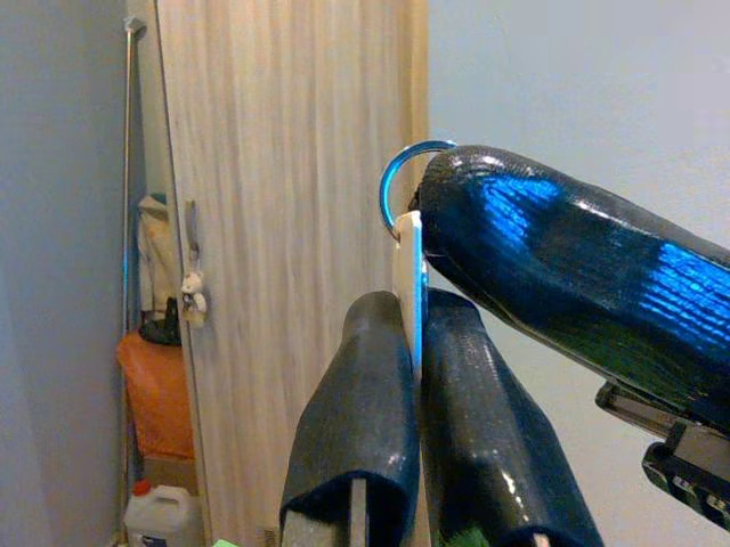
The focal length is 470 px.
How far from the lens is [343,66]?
0.735 meters

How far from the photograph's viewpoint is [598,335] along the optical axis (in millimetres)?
94

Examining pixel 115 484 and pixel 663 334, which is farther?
pixel 115 484

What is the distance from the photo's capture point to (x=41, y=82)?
863 mm

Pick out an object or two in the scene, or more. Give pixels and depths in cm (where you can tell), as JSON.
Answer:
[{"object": "white key tag", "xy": [406, 284], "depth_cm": 8.6}, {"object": "metal key ring", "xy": [395, 184]}]

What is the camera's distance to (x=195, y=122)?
0.813 m

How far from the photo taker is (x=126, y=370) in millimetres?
1013

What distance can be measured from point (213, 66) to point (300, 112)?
0.560 feet

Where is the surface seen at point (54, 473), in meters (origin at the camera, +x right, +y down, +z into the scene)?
(-0.637, 0.407, 0.934)

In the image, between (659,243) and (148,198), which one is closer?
(659,243)

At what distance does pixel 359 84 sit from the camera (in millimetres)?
737

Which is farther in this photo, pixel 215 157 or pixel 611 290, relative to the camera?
pixel 215 157

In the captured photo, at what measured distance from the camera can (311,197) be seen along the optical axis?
31.57 inches

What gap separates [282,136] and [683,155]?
22.94 inches

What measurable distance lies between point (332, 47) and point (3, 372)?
81.3 cm

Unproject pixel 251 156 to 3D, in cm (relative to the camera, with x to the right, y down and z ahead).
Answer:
(-20.5, -20.1, 80.7)

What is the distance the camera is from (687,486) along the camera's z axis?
133 millimetres

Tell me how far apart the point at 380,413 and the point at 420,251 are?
3.6cm
